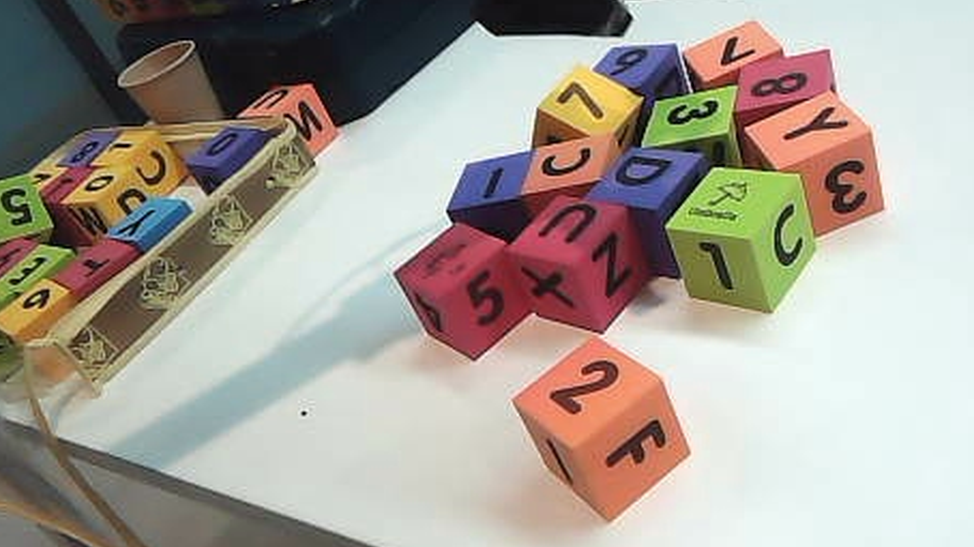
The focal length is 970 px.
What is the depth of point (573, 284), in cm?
50.9
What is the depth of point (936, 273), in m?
0.471
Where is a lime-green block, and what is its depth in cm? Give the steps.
Pixel: (741, 234)
Opposite edges: (672, 240), (814, 240)
Apparent size = 814 − 672 = 142 px
Physical size ≈ 7.5 cm
Distance = focal length × physical size / apparent size = 970 × 7.5 / 142 = 51.2 cm
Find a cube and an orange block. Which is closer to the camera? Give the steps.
Cube: pixel (597, 415), depth ≈ 41.4 cm
Orange block: pixel (715, 61), depth ≈ 60.1 cm
Comparison: 41.4 < 60.1
Closer: cube
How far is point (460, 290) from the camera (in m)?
0.533
